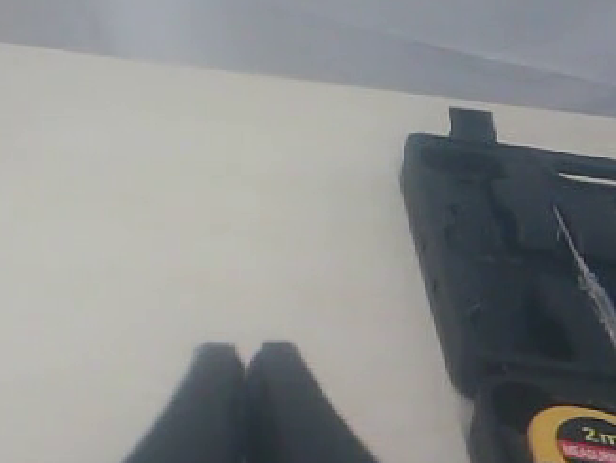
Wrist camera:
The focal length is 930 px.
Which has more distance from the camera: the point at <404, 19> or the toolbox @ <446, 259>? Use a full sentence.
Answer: In terms of distance to the camera, between the toolbox @ <446, 259> and the point at <404, 19> the larger belongs to the point at <404, 19>.
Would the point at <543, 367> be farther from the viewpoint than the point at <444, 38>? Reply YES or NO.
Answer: NO
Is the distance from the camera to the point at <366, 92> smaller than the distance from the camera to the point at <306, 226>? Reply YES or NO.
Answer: NO
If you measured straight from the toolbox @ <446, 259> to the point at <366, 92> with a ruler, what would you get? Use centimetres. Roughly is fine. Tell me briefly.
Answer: From the toolbox @ <446, 259> to the point at <366, 92> it is 24cm.
